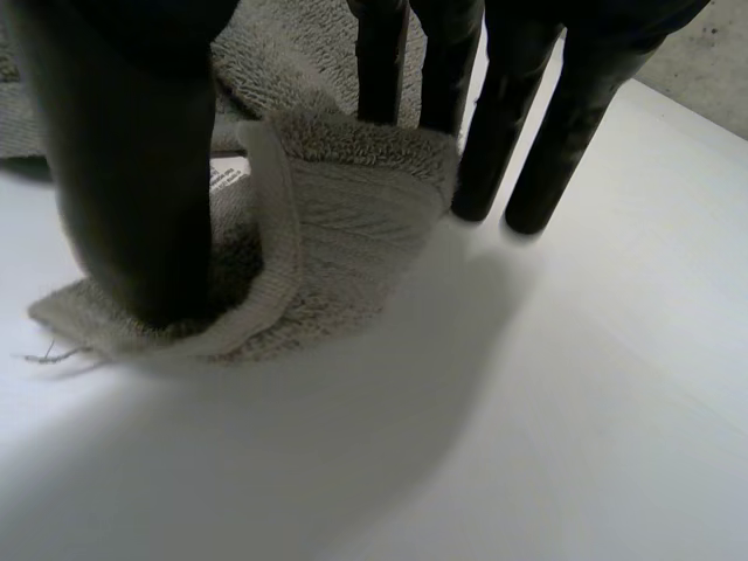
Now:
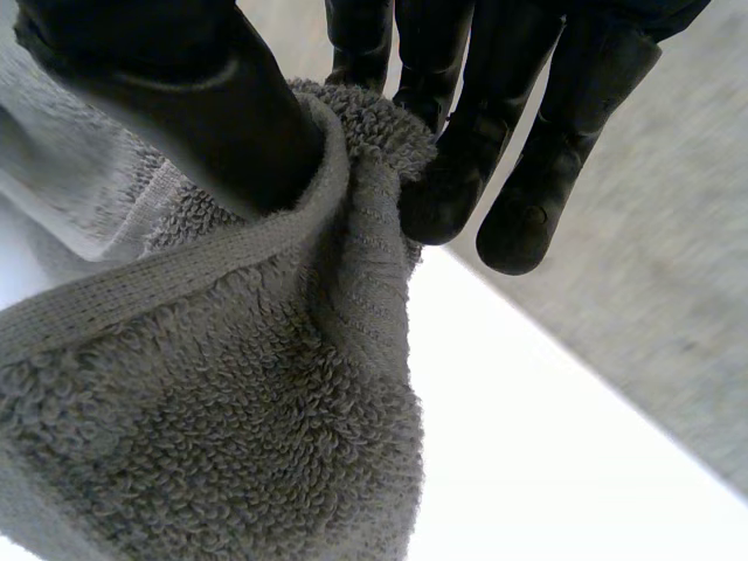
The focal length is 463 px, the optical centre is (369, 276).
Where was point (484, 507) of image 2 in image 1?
[722, 268]
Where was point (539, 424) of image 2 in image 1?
[746, 199]
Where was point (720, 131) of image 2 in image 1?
out of view
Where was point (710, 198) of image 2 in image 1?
out of view
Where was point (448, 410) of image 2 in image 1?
[647, 182]
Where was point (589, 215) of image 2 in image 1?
out of view
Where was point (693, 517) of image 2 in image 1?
out of view
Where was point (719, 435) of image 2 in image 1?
out of view
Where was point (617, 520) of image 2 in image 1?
out of view
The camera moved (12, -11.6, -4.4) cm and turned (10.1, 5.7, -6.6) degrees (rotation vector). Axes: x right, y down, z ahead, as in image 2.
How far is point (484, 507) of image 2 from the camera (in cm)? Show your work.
Match in image 1: (722, 268)
Lens distortion: small
With the camera's turn undone = (722, 268) rotated by (-10.1, -5.7, 6.6) degrees = (654, 384)
Shift in x = 654 − 484 = 170 px
Pixels from centre = 654 − 369 = 285 px
Depth = (focal length × move right − pixels from centre × move ahead) / shift = (463 × 12 − 285 × (-4.4)) / 170 = (5556 − (-1254)) / 170 = 6810 / 170 = 40.1 cm
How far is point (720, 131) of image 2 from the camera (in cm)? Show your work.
Match in image 1: out of view, so can't triangulate
Estimated depth ≈ 50.2 cm
